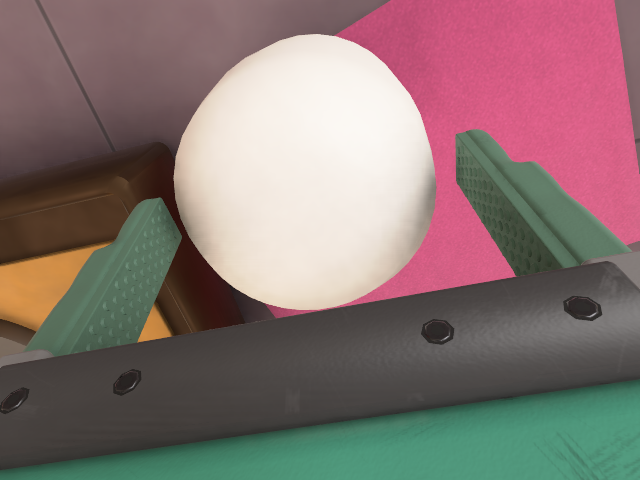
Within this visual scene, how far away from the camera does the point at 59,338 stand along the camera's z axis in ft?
0.316

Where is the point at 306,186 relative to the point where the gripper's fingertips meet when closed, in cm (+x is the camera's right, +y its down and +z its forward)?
(0.0, 0.4, -3.4)

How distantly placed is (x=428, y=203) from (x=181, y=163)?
8.6cm

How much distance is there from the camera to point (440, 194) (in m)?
0.290

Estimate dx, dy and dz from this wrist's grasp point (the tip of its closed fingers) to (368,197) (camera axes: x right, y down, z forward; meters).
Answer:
(0.019, 0.007, -0.032)

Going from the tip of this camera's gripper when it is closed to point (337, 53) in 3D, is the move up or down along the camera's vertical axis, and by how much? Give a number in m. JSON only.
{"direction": "up", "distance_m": 0.045}

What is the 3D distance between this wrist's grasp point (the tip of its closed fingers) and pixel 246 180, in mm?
38

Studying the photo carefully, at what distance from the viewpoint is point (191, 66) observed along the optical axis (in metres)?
0.247

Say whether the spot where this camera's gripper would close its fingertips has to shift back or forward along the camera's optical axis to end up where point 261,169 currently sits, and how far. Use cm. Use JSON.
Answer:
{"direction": "back", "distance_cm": 3.5}

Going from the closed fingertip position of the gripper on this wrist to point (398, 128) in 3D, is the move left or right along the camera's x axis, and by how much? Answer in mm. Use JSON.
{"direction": "right", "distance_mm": 29}

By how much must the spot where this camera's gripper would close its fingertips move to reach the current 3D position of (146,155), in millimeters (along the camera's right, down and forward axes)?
(-103, -33, 93)

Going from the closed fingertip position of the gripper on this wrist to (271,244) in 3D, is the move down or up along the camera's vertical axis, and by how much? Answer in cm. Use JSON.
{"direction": "down", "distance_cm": 2.1}

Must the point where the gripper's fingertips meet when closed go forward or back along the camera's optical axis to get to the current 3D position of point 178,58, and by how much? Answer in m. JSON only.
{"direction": "forward", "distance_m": 0.093}

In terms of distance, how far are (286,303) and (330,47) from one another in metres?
0.095

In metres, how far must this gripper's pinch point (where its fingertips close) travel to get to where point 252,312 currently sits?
0.222

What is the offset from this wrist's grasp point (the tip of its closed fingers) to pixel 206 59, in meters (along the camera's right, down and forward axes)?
(-0.066, -0.093, 0.094)

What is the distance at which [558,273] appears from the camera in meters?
0.063

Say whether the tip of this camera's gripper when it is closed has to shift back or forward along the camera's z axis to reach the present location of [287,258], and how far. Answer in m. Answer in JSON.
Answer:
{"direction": "back", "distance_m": 0.022}

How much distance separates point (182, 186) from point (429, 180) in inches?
3.32

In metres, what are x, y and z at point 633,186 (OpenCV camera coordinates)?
(0.227, -0.039, 0.285)
